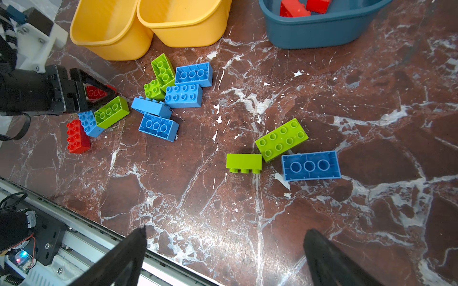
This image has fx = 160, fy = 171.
Pushing it toward the image centre, which direction does the blue brick located at (310,166) go: left or right?

left

If the image were flipped top-to-bottom, would the blue brick located at (310,166) lie to the left or right of the blue lego located at (161,127)?

right

If the blue lego located at (161,127) were knocked directly away from the green brick located at (288,135), would it slide toward the left or right edge of the picture?

left

